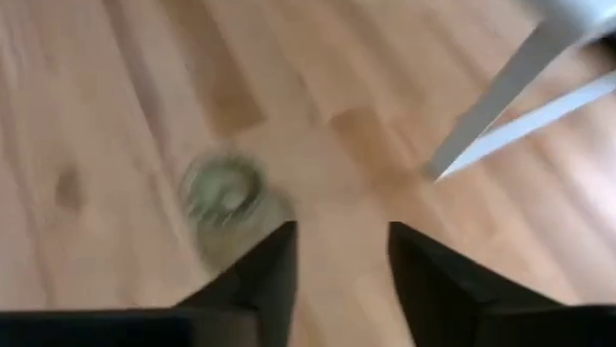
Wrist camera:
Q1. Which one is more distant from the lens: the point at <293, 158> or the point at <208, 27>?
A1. point at <208, 27>

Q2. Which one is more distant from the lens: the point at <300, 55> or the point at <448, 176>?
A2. point at <300, 55>

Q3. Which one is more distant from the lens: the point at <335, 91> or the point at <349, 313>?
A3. point at <335, 91>

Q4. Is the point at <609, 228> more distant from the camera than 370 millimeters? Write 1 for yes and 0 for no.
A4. 0

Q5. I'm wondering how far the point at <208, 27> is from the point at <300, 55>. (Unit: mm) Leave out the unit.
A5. 90

